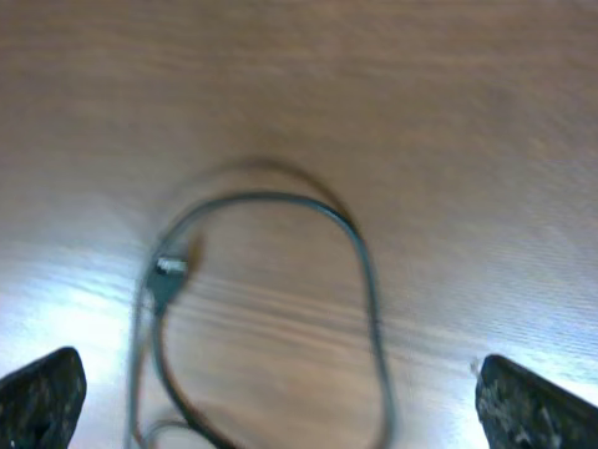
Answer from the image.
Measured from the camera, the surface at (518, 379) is 8.1 cm away.
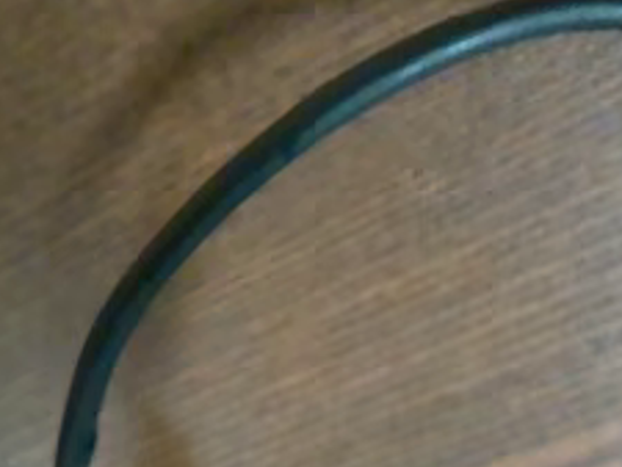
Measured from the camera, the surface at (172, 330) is 15.3 cm away.
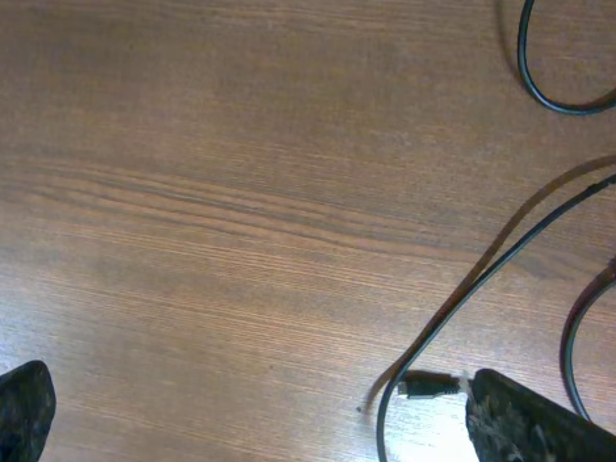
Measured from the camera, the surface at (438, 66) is 35.0 cm away.
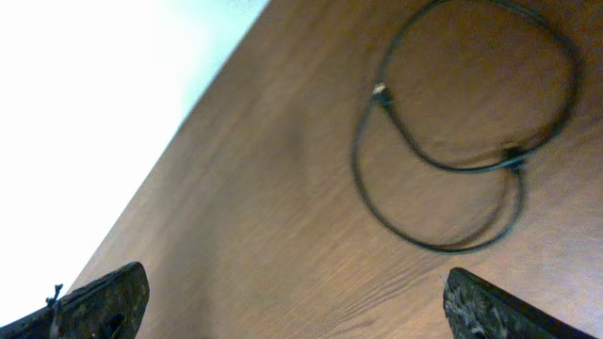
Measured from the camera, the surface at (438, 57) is 33.2 cm away.
